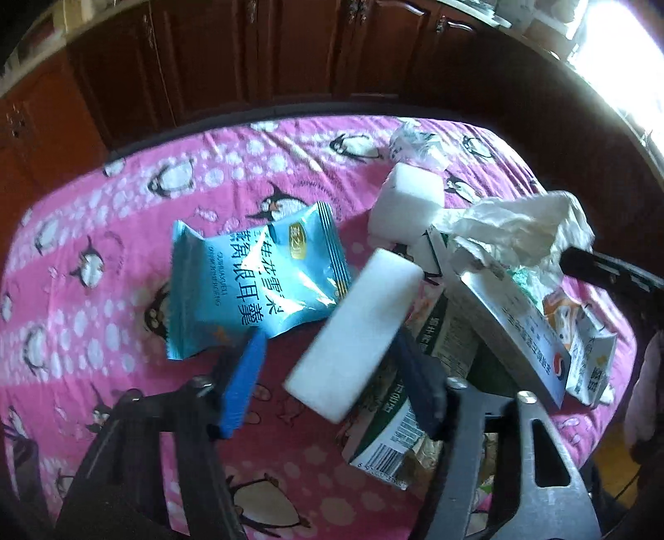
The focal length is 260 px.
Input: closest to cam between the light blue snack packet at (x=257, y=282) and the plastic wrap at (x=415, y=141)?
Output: light blue snack packet
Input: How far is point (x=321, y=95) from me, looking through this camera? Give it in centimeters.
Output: 103.4
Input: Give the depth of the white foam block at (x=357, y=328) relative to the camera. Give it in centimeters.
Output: 11.3
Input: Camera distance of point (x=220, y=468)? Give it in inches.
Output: 1.7
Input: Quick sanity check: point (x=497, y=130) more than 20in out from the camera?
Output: Yes
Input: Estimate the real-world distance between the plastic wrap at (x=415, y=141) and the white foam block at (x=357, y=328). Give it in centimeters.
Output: 20.0
